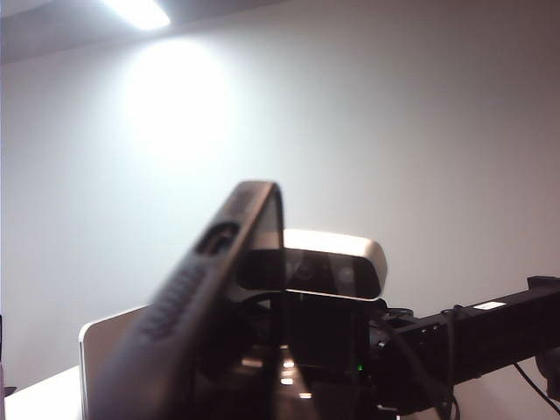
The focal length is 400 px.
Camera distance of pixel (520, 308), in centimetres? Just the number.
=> 35.8
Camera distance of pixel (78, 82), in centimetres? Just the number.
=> 272.6
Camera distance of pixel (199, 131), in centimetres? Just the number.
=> 245.6
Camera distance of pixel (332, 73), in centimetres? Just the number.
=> 223.8
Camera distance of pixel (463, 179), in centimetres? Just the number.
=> 202.2
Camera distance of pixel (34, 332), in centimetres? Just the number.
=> 272.2
